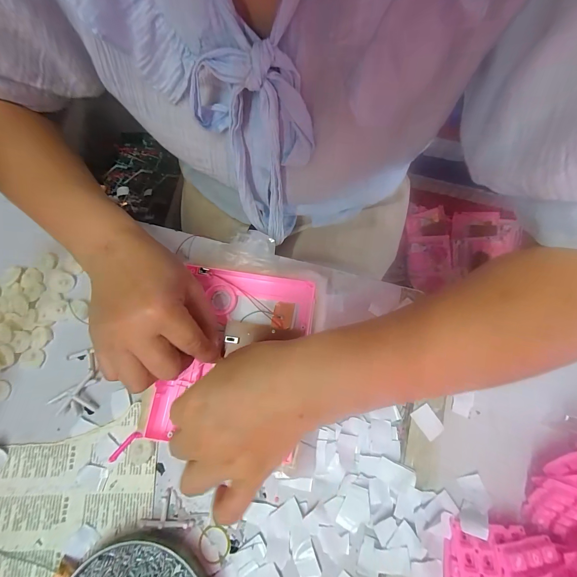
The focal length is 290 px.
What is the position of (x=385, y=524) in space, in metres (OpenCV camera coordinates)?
(0.087, 0.214, 0.260)

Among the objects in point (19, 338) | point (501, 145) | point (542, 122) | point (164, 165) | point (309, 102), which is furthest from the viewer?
point (164, 165)

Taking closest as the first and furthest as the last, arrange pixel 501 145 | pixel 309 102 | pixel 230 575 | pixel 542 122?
pixel 542 122 → pixel 501 145 → pixel 309 102 → pixel 230 575

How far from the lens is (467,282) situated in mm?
192

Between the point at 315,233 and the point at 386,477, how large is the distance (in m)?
0.287

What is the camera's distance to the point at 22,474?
285 millimetres

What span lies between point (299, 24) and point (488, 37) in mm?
105

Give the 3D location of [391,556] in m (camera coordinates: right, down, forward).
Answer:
(0.091, 0.237, 0.255)

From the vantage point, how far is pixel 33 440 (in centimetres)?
29.4

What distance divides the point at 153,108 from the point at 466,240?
0.951 metres

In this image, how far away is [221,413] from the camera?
0.593 ft

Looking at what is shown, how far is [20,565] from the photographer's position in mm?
267

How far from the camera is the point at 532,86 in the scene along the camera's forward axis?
0.506 feet

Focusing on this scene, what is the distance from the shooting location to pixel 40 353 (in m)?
0.313

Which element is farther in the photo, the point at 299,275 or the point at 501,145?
the point at 299,275

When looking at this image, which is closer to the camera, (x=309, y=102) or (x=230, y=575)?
(x=309, y=102)

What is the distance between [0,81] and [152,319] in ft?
0.794

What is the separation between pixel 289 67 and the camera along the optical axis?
185 millimetres

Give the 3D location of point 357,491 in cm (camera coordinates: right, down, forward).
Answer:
(6.6, 19.2, 27.2)

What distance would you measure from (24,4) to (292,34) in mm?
179

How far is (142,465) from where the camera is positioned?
28.4cm
